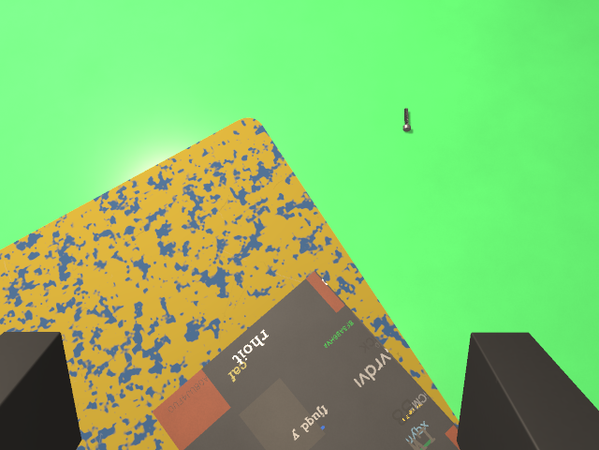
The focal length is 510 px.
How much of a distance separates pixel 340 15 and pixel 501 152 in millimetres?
170

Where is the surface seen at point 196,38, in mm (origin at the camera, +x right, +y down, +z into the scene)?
(-84, -151, 411)

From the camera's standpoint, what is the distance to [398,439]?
28.2 centimetres

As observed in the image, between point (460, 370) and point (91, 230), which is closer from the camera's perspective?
point (460, 370)

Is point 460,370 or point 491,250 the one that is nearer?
point 460,370

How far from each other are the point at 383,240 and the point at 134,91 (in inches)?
8.88

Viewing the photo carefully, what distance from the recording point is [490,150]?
367mm

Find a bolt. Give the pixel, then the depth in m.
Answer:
(406, 121), 0.372 m

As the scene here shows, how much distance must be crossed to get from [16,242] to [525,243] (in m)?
0.35

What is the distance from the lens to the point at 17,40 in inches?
16.46

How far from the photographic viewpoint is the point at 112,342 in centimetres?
33.3

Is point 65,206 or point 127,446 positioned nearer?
point 127,446

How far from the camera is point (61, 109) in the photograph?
1.295ft

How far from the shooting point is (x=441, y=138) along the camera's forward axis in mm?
372

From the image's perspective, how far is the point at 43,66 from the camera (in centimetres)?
40.9

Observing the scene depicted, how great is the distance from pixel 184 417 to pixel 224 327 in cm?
6.3

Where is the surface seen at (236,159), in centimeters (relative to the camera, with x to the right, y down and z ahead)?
(-4.7, -4.8, 37.3)

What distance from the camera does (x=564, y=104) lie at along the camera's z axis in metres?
0.38
